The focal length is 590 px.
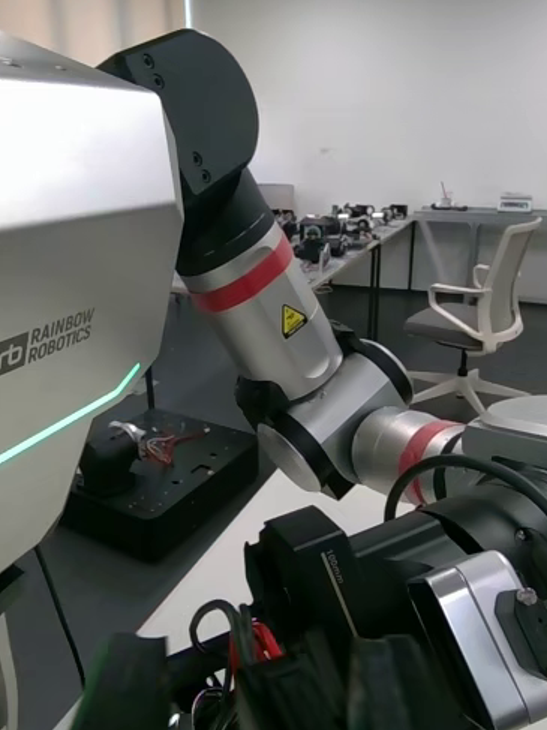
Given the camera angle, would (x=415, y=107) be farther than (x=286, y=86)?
No

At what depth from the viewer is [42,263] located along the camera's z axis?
0.218 metres

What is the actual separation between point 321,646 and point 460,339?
266.4cm

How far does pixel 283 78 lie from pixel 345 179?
3.325 ft

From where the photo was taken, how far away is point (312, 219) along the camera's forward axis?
12.335 feet

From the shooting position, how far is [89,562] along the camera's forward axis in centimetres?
196.4

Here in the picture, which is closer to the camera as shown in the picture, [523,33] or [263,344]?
[263,344]

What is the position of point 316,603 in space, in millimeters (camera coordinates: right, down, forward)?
(15, 84, 207)

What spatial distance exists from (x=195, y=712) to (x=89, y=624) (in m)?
1.730

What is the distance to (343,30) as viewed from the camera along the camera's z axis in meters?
4.762

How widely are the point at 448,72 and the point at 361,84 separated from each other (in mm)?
694

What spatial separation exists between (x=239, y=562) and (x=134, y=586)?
1.155 metres

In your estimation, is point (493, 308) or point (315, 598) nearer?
point (315, 598)

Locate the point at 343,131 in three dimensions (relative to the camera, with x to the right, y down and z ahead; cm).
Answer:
(59.8, -198.9, 500.9)

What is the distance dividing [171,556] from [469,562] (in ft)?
6.434

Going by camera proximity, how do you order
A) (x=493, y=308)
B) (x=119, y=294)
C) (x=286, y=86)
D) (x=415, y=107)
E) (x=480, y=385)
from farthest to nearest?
1. (x=286, y=86)
2. (x=415, y=107)
3. (x=480, y=385)
4. (x=493, y=308)
5. (x=119, y=294)

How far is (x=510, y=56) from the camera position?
4369 mm

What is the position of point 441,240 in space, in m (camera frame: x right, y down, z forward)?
(1.359, -1.009, 4.788)

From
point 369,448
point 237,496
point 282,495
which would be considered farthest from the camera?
point 237,496

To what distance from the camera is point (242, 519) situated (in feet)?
3.122

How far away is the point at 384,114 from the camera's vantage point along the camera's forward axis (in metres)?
4.842

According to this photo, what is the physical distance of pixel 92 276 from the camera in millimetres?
250

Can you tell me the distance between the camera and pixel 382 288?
201.29 inches
